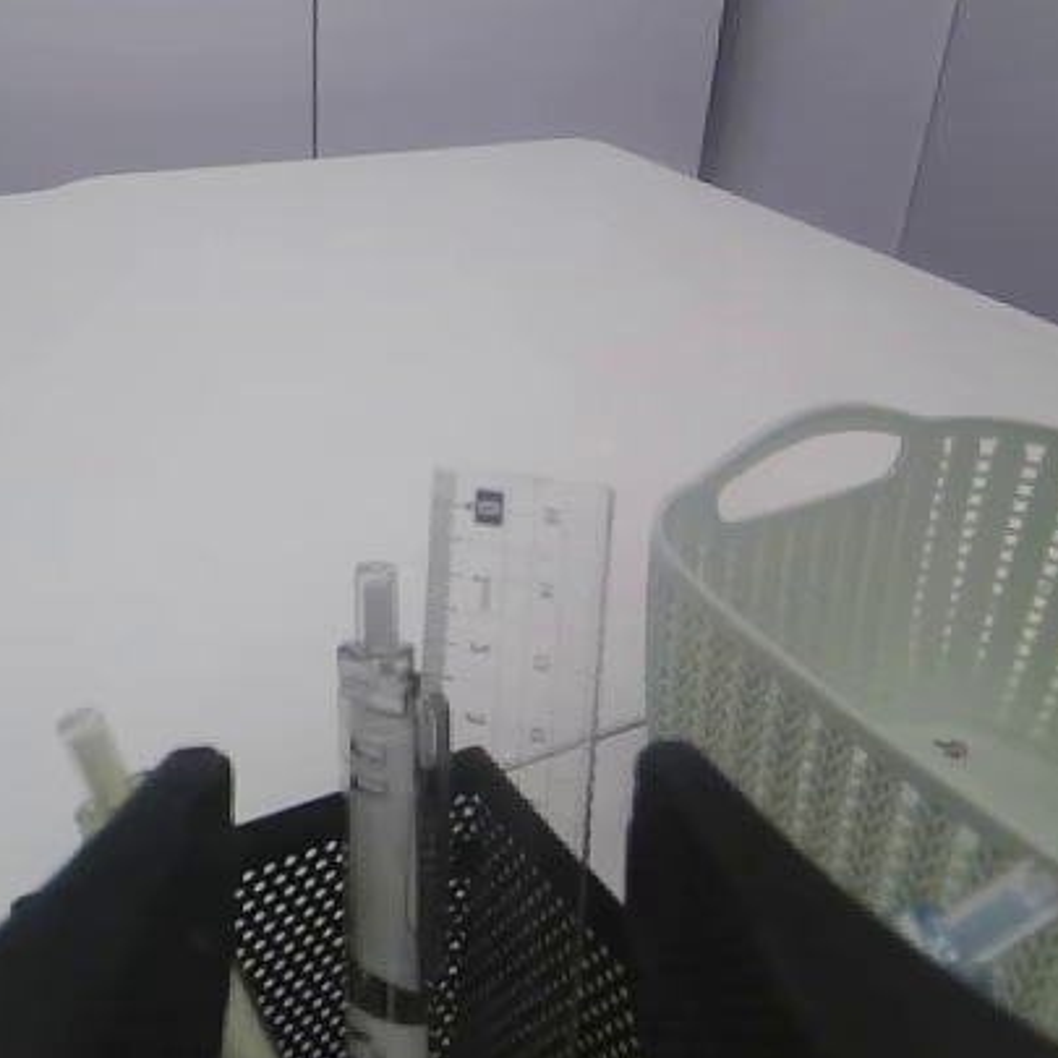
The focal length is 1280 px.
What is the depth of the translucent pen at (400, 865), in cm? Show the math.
True span: about 1.3 cm
Edges: (349, 866), (446, 865)
Span in the image = sqrt((446 - 349)^2 + (866 - 865)^2) = 97 px
Distance = focal length * true span / span in the image = 1280 * 1.3 / 97 = 17.2 cm
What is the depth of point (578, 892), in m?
0.172
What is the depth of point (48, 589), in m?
0.423
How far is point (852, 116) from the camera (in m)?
1.087
